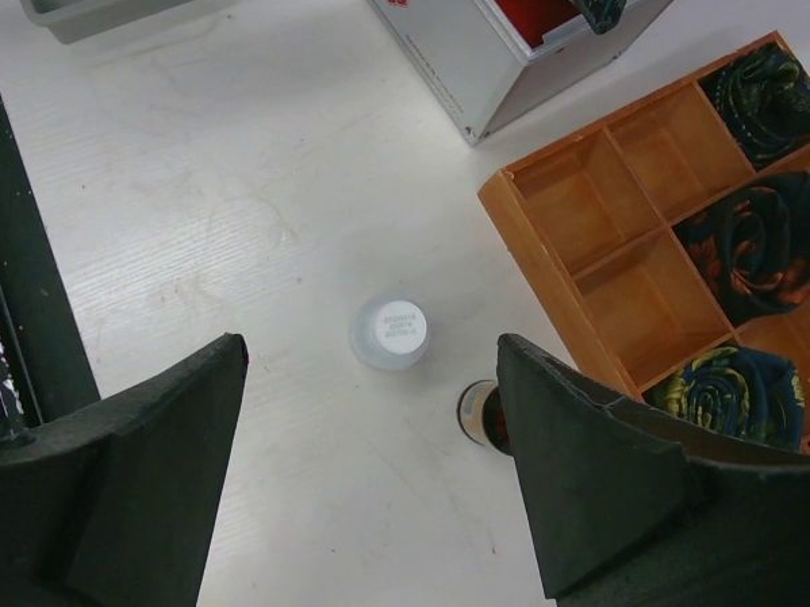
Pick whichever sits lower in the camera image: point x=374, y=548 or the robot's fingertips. point x=374, y=548
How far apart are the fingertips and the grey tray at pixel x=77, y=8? 35.6 centimeters
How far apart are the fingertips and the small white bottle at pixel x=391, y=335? 12.7 centimeters
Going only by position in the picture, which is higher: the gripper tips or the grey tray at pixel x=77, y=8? the grey tray at pixel x=77, y=8
